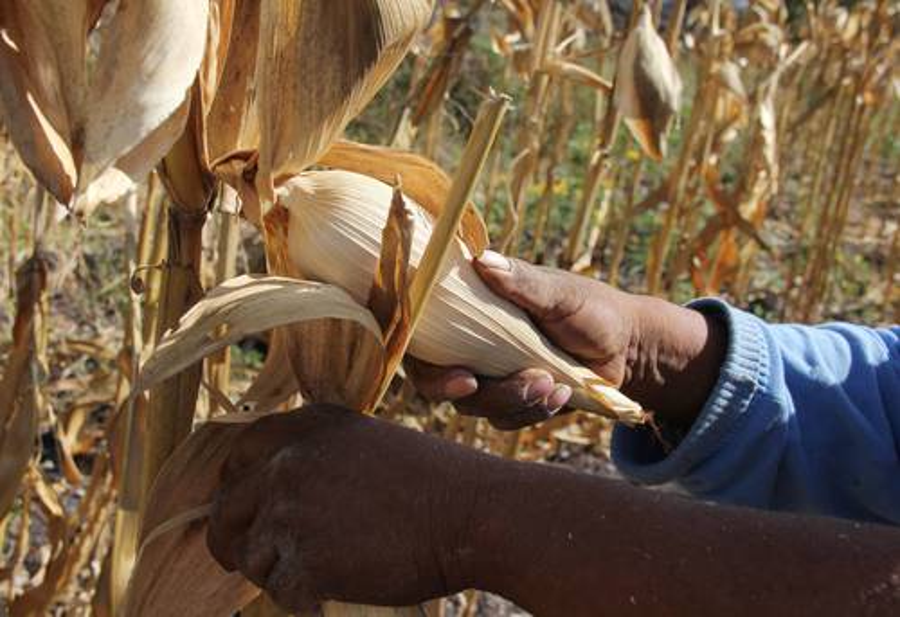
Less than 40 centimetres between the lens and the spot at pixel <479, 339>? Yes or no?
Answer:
No.
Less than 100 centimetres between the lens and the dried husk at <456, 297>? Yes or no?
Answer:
Yes.
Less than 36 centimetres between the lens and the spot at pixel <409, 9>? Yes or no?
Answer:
No.
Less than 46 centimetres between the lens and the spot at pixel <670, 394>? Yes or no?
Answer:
No.
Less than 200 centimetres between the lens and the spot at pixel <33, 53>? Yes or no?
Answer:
Yes.
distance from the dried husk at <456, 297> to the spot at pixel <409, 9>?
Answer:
About 5.7 inches.
